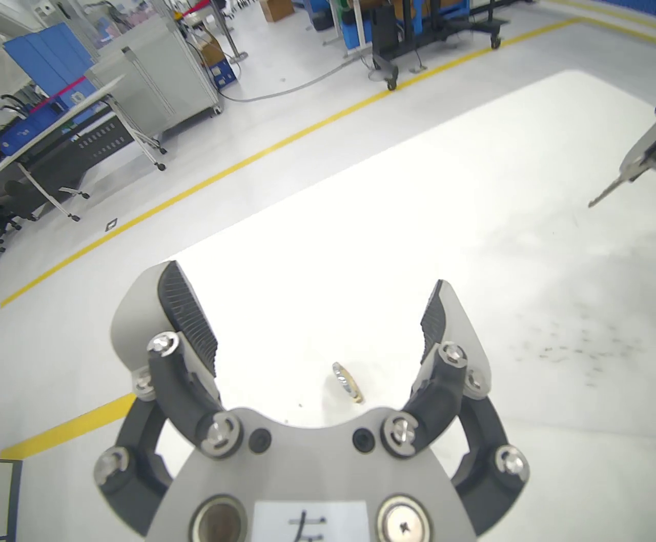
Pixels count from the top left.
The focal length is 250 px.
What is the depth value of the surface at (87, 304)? 1621 mm
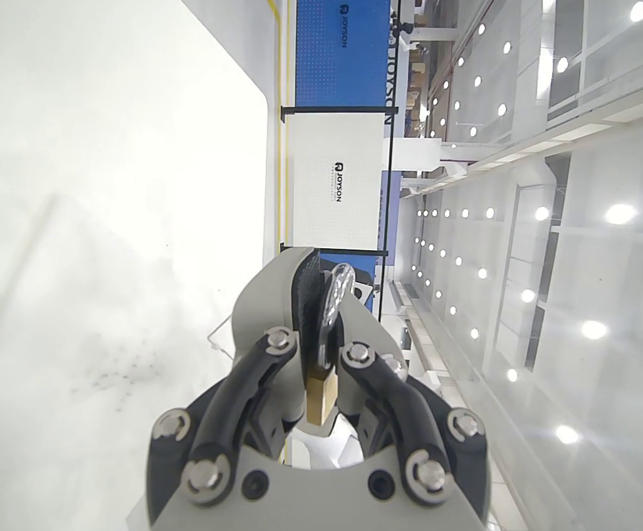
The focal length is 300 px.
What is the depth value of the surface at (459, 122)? 6451 mm
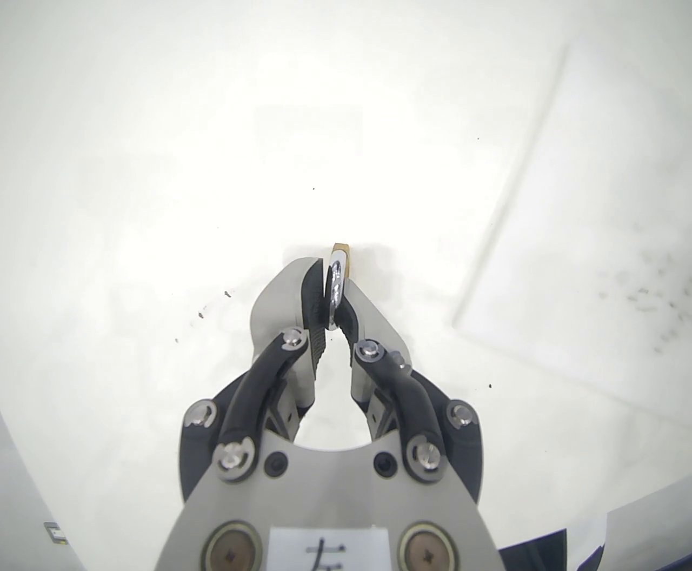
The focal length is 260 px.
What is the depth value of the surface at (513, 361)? 169 mm
